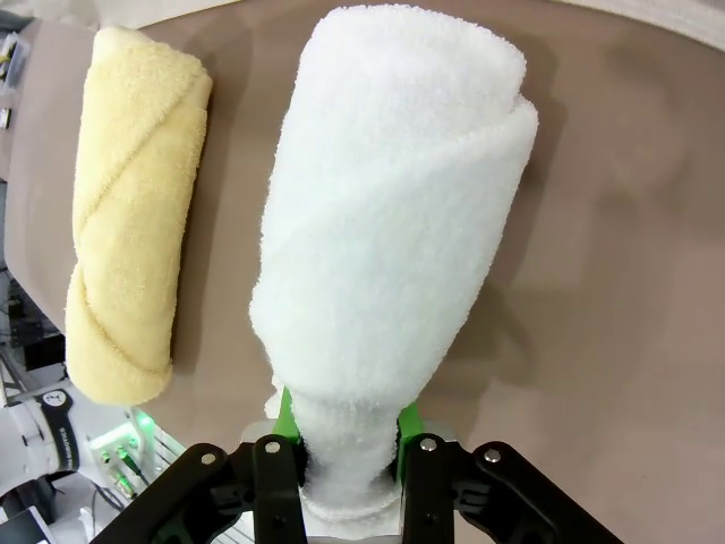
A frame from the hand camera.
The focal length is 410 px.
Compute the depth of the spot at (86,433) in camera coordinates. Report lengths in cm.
47.2

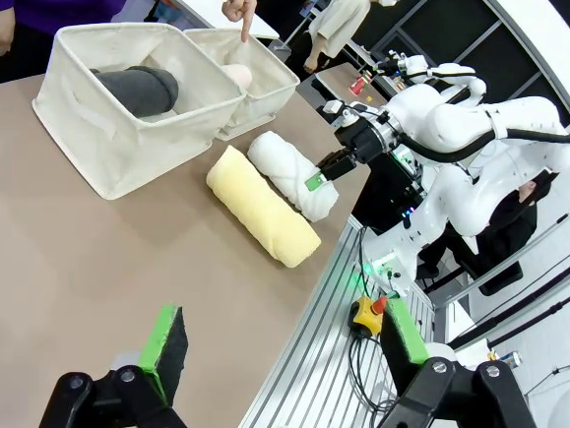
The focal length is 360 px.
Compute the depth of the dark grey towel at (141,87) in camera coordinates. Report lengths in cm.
51.0

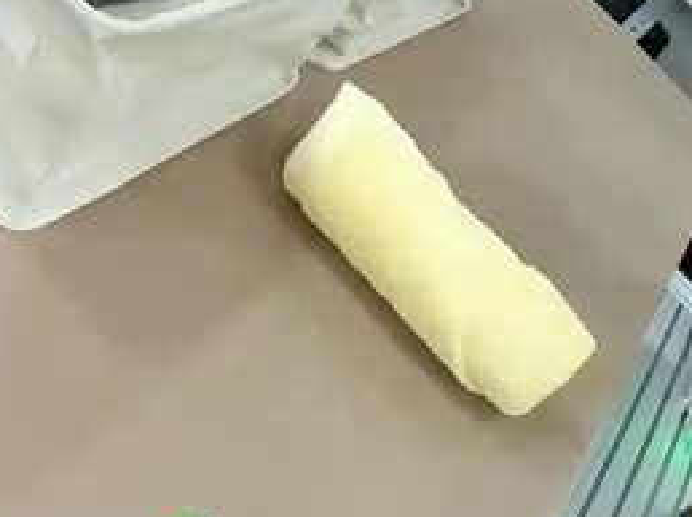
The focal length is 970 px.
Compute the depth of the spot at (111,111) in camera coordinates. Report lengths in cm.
45.3

